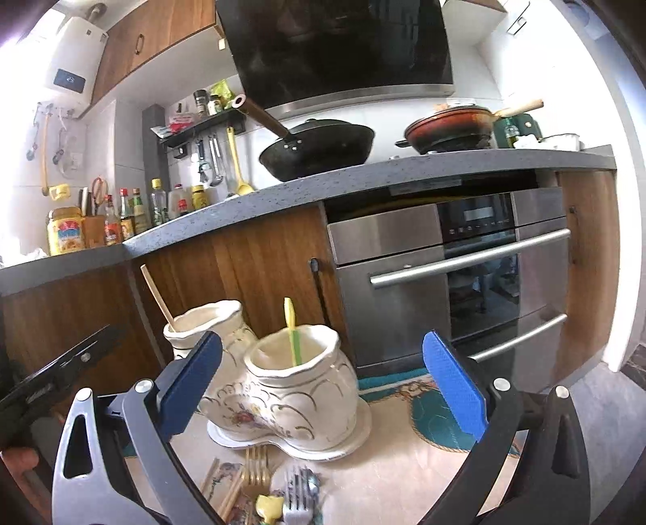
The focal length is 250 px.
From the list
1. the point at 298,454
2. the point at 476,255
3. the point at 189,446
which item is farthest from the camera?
the point at 476,255

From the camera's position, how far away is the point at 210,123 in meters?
0.862

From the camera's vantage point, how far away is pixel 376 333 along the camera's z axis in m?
0.456

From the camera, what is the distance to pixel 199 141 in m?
0.897

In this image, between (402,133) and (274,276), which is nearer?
(274,276)

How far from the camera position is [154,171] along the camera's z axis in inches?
35.65

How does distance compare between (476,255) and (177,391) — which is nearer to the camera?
(177,391)

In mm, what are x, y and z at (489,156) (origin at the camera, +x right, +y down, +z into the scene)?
(317, -202, 354)

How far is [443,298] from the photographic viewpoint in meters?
0.435

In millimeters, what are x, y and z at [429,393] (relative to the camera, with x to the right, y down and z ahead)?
(124, 145, 234)

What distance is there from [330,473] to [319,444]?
0.035m

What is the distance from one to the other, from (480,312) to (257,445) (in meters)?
0.472

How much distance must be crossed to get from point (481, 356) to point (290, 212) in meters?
0.473

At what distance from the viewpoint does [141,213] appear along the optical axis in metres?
0.769

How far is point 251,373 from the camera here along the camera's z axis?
0.177 m

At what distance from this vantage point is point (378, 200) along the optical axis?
0.487 m

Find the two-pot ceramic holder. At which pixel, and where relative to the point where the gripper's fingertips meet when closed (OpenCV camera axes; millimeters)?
(299, 388), offset (-16, 52, 34)

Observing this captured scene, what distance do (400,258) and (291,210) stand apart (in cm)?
21.0
